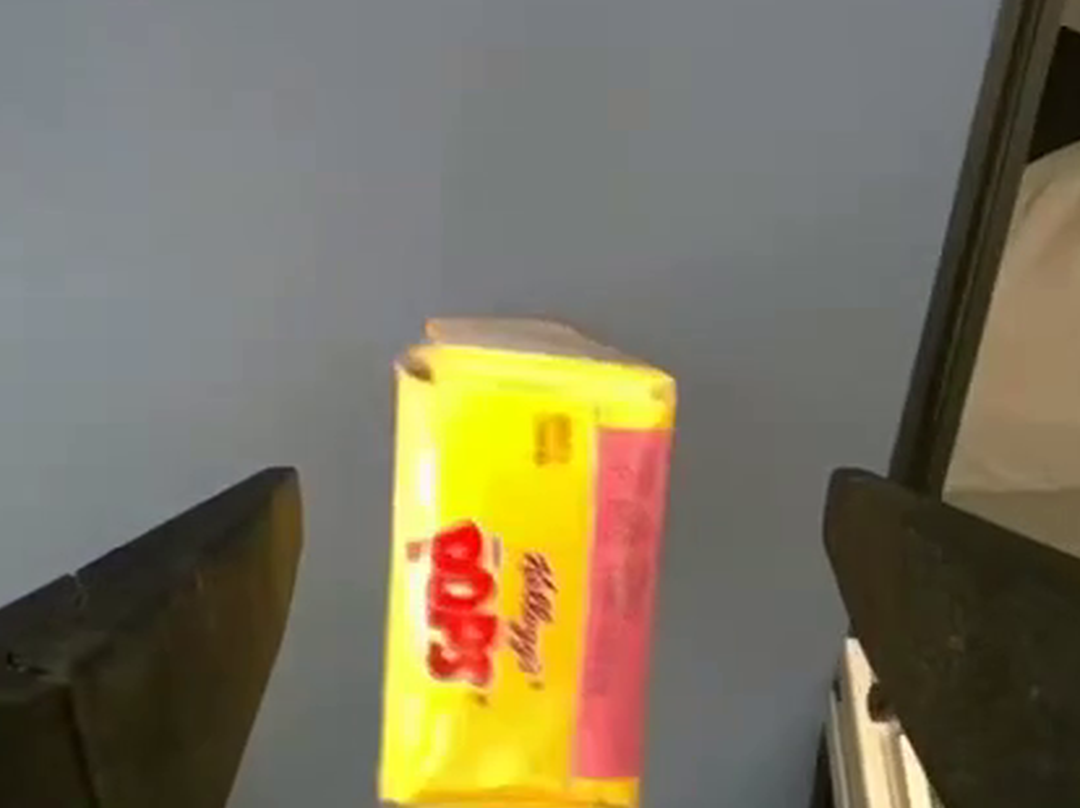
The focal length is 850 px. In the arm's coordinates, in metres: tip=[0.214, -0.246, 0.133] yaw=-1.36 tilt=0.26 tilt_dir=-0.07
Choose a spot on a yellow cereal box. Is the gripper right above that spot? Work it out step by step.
Yellow cereal box: pixel (530, 413)
Spot straight below the gripper: (547, 470)
Offset right in the picture: about -0.002 m
Offset up in the picture: about 0.009 m
Picture right, in the arm's axes = (cos(yaw), sin(yaw)) = (cos(-1.36), sin(-1.36)) = (0.209, -0.978)
Picture up, in the arm's axes = (-sin(yaw), cos(yaw)) = (0.978, 0.209)
Move = offset right * picture right + offset up * picture up = -0.002 * (0.209, -0.978) + 0.009 * (0.978, 0.209) = (0.008, 0.004) m
Goal = tip + move = (0.214, -0.246) + (0.008, 0.004) = (0.222, -0.242) m
Length of the move = sqrt(0.008^2 + 0.004^2) = 0.009 m
Lined up (within 0.02 m)? 0.009 < 0.02, so yes
